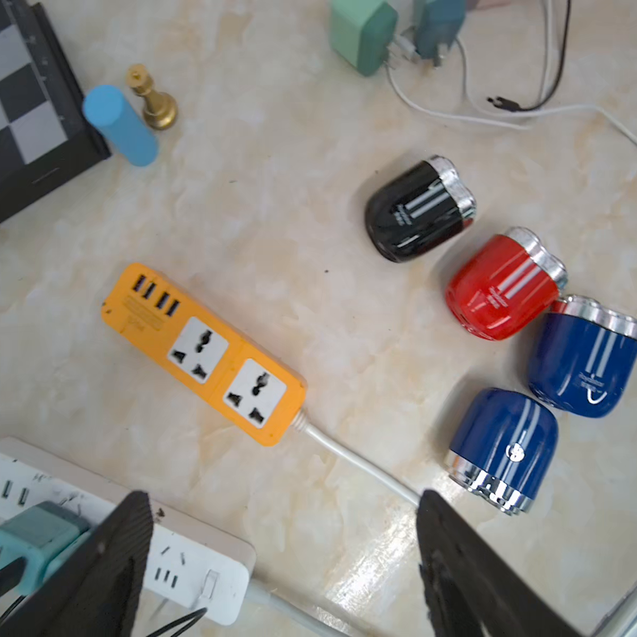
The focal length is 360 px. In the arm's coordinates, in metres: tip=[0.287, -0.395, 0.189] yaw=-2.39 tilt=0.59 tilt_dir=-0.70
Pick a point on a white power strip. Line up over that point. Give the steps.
White power strip: pixel (199, 569)
Where the gripper would land: (304, 411)
Gap right in the picture: about -0.073 m
Gap up in the picture: about -0.096 m
Picture right, in the arm's axes = (cos(yaw), sin(yaw)) = (cos(-2.39), sin(-2.39)) = (-0.731, -0.683)
Picture up, in the arm's axes = (-sin(yaw), cos(yaw)) = (0.683, -0.731)
Move = gap right * picture right + gap up * picture up = -0.073 * (-0.731, -0.683) + (-0.096) * (0.683, -0.731) = (-0.012, 0.120) m
New position = tip + move = (0.287, -0.395) + (-0.012, 0.120) = (0.275, -0.275) m
Length of the move = sqrt((-0.012)^2 + 0.120^2) = 0.121 m
Lined up before the move (within 0.02 m)? 0.121 >= 0.02, so no
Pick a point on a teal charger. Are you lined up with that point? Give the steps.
Teal charger: pixel (43, 529)
Where the gripper would land: (304, 411)
Gap right in the picture: about -0.164 m
Gap up in the picture: about -0.061 m
Picture right, in the arm's axes = (cos(yaw), sin(yaw)) = (cos(-2.39), sin(-2.39)) = (-0.731, -0.683)
Picture up, in the arm's axes = (-sin(yaw), cos(yaw)) = (0.683, -0.731)
Move = gap right * picture right + gap up * picture up = -0.164 * (-0.731, -0.683) + (-0.061) * (0.683, -0.731) = (0.078, 0.157) m
New position = tip + move = (0.287, -0.395) + (0.078, 0.157) = (0.365, -0.238) m
Length of the move = sqrt(0.078^2 + 0.157^2) = 0.175 m
Lined up (within 0.02 m)? 0.175 >= 0.02, so no
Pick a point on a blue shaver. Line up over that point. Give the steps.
Blue shaver: pixel (588, 346)
Where the gripper would land: (304, 411)
Gap right in the picture: about 0.182 m
Gap up in the picture: about 0.043 m
Picture right, in the arm's axes = (cos(yaw), sin(yaw)) = (cos(-2.39), sin(-2.39)) = (-0.731, -0.683)
Picture up, in the arm's axes = (-sin(yaw), cos(yaw)) = (0.683, -0.731)
Move = gap right * picture right + gap up * picture up = 0.182 * (-0.731, -0.683) + 0.043 * (0.683, -0.731) = (-0.104, -0.156) m
New position = tip + move = (0.287, -0.395) + (-0.104, -0.156) = (0.183, -0.551) m
Length of the move = sqrt((-0.104)^2 + (-0.156)^2) = 0.187 m
Lined up before the move (within 0.02 m)? 0.187 >= 0.02, so no
